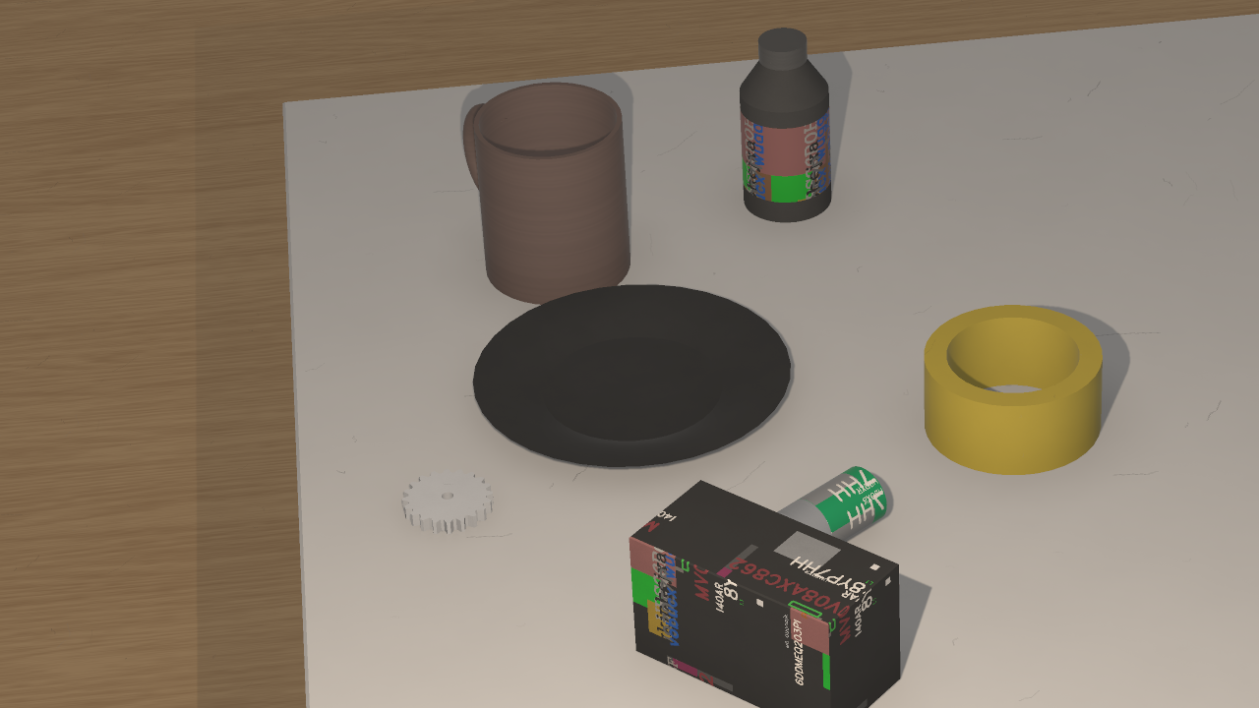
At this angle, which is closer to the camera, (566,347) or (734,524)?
(734,524)

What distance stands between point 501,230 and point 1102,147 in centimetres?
40.6

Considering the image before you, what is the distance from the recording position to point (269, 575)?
3.52m

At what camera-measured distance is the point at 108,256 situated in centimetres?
396.7

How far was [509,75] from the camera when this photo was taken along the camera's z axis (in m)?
4.22

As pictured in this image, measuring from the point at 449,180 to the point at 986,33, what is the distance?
179.8cm

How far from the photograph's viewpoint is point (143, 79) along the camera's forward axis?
425.3cm

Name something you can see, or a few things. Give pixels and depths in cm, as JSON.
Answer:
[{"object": "battery", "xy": [841, 504], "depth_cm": 217.6}]

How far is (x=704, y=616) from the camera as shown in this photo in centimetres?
207.3

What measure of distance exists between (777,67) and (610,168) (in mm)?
130

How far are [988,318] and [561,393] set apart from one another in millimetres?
254

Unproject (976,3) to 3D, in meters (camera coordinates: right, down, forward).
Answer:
(0.378, -0.382, 4.297)

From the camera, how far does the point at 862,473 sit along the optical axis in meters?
2.19

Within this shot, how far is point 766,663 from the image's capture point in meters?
2.06

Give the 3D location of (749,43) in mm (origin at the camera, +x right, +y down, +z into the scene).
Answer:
(129, -334, 4250)

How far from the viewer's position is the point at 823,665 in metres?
2.03

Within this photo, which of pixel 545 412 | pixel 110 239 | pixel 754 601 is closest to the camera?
pixel 754 601

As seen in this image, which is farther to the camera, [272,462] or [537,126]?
[272,462]
